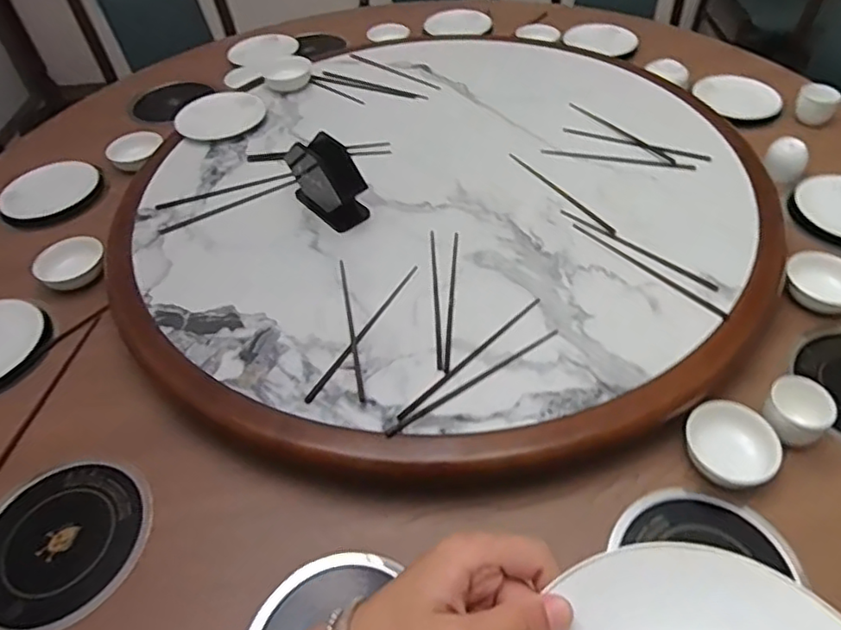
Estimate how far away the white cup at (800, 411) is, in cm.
82.5
